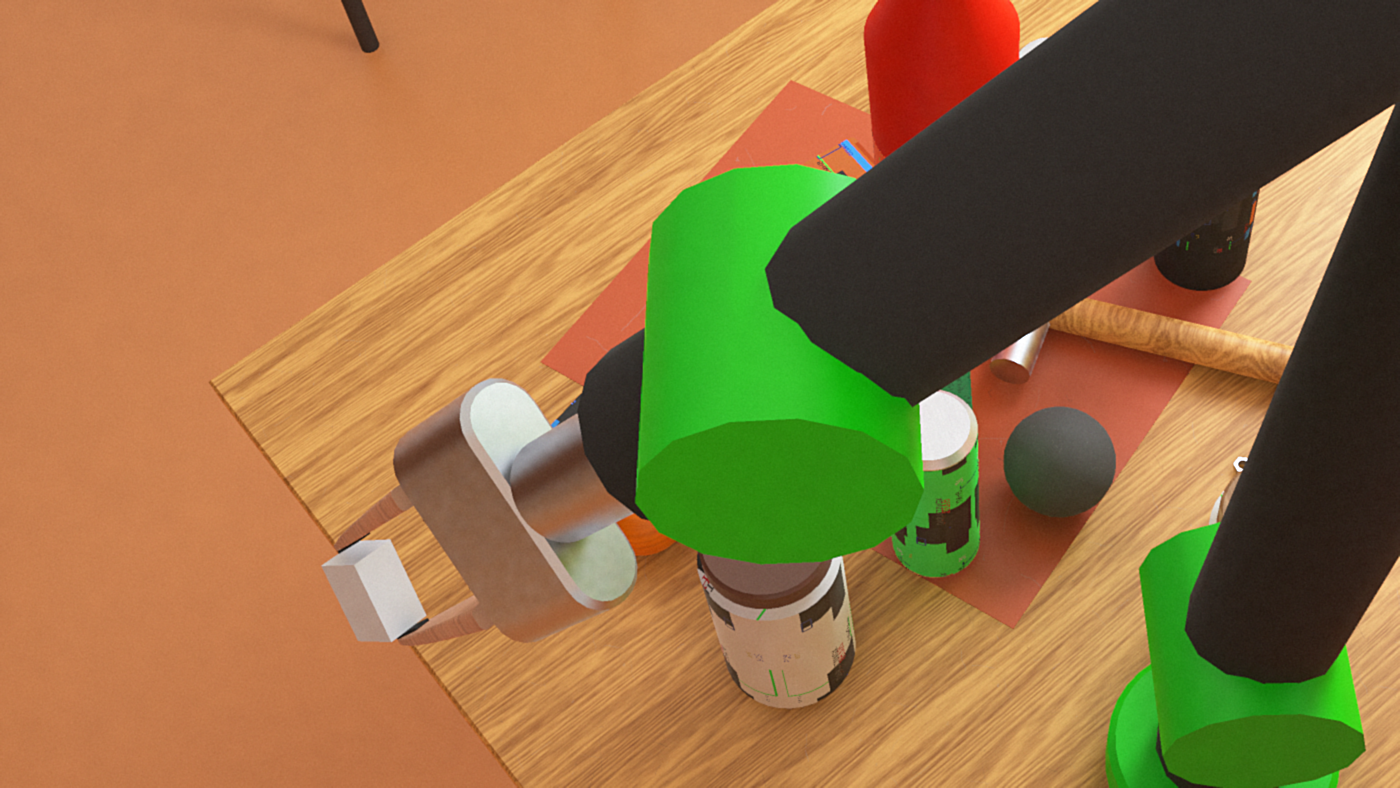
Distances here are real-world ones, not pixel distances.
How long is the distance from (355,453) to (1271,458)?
667 millimetres

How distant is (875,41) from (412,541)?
43.4 centimetres

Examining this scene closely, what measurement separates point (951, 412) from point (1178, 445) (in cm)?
20.1

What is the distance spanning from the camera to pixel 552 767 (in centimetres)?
101.9

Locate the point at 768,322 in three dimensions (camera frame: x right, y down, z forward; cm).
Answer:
(2.1, -2.2, 53.5)

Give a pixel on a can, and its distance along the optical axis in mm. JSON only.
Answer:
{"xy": [946, 493], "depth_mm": 965}

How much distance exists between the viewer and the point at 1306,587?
0.709 m

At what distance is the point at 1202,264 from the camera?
1116 millimetres

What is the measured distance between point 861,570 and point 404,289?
0.400m

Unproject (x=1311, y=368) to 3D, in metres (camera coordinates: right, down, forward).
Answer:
(0.220, -0.009, 0.624)

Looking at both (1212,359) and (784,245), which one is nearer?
(784,245)

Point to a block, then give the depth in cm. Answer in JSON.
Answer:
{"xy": [374, 591], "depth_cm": 79.0}

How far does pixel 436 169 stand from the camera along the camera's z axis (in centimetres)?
240.4

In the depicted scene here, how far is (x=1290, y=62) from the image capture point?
446 millimetres

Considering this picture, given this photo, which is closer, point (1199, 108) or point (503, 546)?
point (1199, 108)

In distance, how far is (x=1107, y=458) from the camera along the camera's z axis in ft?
3.350

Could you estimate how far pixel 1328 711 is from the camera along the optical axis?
0.780 m

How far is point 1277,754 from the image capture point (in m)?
0.813

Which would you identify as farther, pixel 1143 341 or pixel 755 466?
pixel 1143 341
